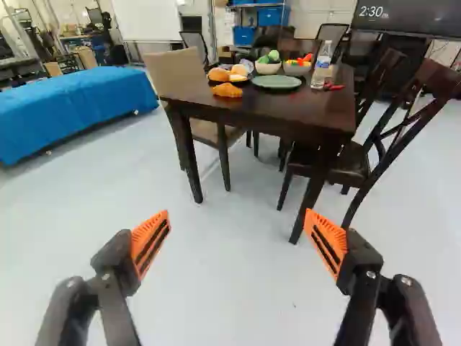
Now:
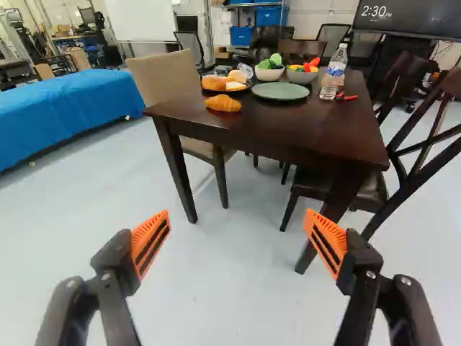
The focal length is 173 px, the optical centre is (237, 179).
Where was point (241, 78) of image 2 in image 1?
[243, 71]
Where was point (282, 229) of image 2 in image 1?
[278, 208]
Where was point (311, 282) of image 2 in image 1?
[304, 254]
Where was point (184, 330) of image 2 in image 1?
[192, 288]
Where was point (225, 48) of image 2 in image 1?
[228, 47]
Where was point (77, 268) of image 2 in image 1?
[96, 239]
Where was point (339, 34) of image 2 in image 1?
[338, 33]
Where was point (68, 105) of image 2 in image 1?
[82, 99]
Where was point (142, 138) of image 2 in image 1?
[151, 130]
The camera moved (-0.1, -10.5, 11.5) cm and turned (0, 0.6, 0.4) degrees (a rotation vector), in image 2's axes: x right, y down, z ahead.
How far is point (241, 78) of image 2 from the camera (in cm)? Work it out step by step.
In image 1: (243, 71)
Lens distortion: small
With the camera's turn undone = (243, 71) rotated by (0, -0.6, -0.4) degrees = (240, 71)
Shift in y = 71 - 78 = -7 px, too small to triangulate
Depth: about 84.9 cm
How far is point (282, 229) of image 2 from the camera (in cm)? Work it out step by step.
In image 1: (278, 208)
Lens distortion: small
With the camera's turn undone = (278, 208) rotated by (0, -0.6, -0.4) degrees = (276, 208)
Shift in y = 208 - 229 = -21 px
Pixels from centre = 208 - 179 = 29 px
Depth = (focal length * move down - pixels from centre * move ahead) / shift = (173 * (-10.5) - 29 * 11.5) / (-21) = (-1816.5 - 333.5) / (-21) = -2150 / (-21) = 102.4 cm
